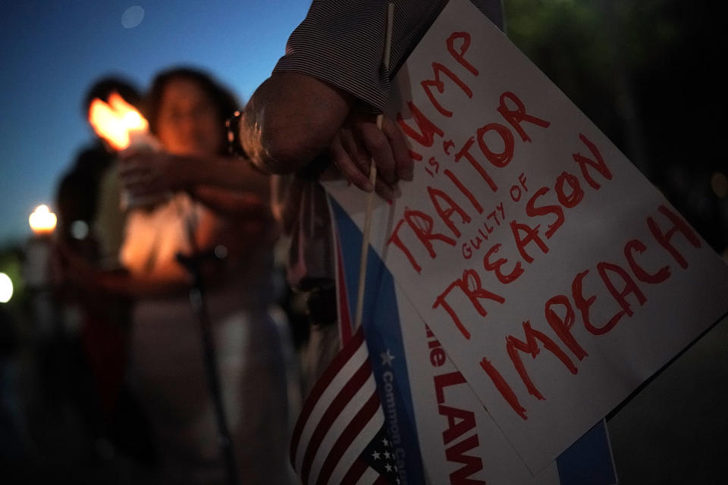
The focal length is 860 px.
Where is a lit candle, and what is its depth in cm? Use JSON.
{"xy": [123, 138], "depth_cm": 170.6}
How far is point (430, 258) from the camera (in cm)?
96.2
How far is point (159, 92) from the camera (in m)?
2.003
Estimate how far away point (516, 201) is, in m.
0.923
